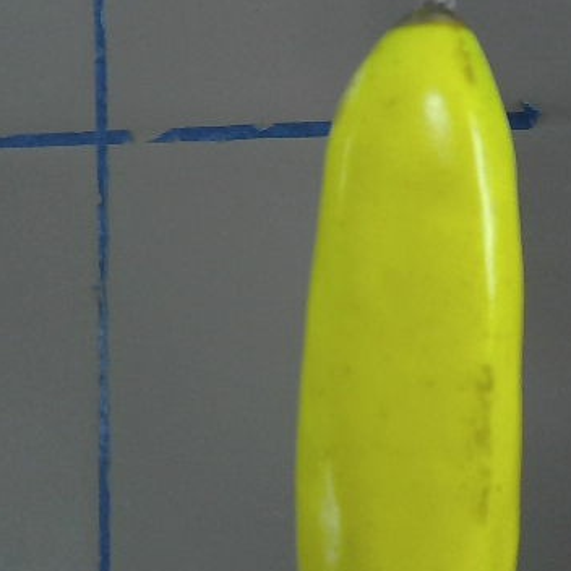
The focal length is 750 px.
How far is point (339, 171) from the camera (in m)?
0.13
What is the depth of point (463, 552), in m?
0.12
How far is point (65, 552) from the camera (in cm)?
57.6
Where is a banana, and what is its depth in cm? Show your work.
Pixel: (407, 471)
Edge pixels: (307, 311), (521, 314)
Size in pixels = sqrt((521 - 307)^2 + (314 - 311)^2) = 214 px
Actual size: about 3.6 cm
Distance from the camera = focal length * actual size / size in pixels = 750 * 3.6 / 214 = 12.6 cm
